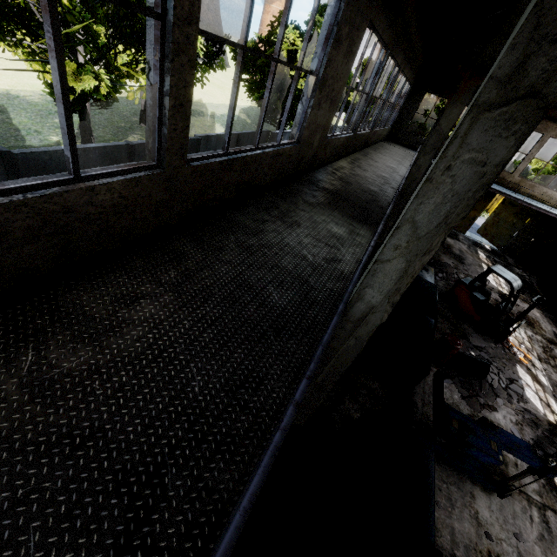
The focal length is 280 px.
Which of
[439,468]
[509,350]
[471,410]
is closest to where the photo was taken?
[439,468]

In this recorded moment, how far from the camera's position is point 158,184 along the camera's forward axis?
3209 millimetres

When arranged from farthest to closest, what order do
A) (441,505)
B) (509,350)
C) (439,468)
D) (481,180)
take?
(509,350)
(439,468)
(441,505)
(481,180)

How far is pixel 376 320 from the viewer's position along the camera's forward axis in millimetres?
3312

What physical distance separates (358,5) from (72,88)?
11.2 m

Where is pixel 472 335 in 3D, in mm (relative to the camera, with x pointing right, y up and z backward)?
(8023, -2362, -11539)

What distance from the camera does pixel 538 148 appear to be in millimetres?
18109

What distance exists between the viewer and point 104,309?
8.65ft

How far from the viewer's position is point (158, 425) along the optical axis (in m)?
2.03

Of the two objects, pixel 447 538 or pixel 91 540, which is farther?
pixel 447 538

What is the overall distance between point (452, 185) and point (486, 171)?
0.25 metres

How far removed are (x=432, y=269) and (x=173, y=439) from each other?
11590 mm

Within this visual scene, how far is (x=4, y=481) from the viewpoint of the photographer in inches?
62.3

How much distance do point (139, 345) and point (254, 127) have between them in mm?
34734

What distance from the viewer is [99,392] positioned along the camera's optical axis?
2080 millimetres

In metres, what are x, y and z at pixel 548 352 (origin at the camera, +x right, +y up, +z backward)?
(11.92, -3.28, -12.28)

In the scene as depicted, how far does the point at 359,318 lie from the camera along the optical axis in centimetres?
340

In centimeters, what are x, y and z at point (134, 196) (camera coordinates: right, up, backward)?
(-155, 88, -299)

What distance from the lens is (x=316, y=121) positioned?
21.6ft

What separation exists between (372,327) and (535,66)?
102 inches

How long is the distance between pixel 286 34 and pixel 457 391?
2106 centimetres

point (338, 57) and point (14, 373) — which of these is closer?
point (14, 373)
